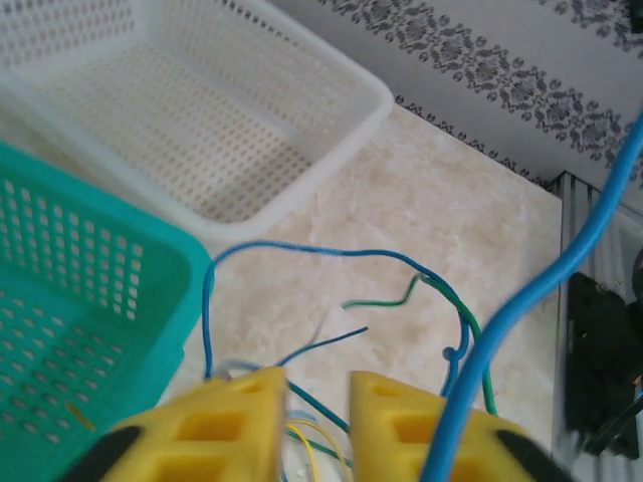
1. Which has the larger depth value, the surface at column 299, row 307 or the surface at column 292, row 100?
The surface at column 292, row 100.
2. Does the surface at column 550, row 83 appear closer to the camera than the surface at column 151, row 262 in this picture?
No.
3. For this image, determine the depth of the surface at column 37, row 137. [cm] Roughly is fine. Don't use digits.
Thirty-six centimetres.
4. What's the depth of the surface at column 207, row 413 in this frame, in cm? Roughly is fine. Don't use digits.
Seven centimetres.
